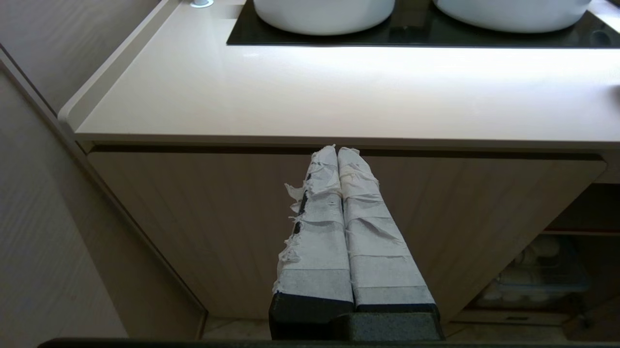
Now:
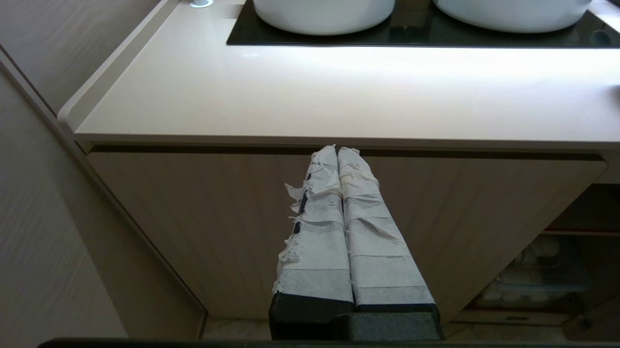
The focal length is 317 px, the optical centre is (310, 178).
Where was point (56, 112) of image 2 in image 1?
[56, 112]
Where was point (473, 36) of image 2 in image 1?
[473, 36]
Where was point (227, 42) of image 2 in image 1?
[228, 42]
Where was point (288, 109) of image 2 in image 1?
[288, 109]
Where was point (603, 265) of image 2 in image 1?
[603, 264]
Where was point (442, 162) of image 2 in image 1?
[443, 161]
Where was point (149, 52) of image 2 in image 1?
[150, 52]
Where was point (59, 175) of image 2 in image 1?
[59, 175]
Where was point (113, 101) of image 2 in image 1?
[113, 101]
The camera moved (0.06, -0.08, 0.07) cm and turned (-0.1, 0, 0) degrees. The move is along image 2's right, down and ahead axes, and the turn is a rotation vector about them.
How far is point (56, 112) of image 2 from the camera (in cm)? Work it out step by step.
In image 1: (56, 112)
Lens distortion: small
Without the rotation = (56, 112) rotated by (0.1, 0, 0) degrees = (56, 111)
Shift in y = 111 - 112 = -1 px, too small to triangulate
Estimated depth ~ 51.0 cm
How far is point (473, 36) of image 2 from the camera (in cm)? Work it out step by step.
In image 1: (473, 36)
Lens distortion: small
Without the rotation = (473, 36) rotated by (0.1, 0, 0) degrees = (473, 35)
Shift in y = 35 - 36 = -1 px, too small to triangulate
Estimated depth ~ 65.9 cm
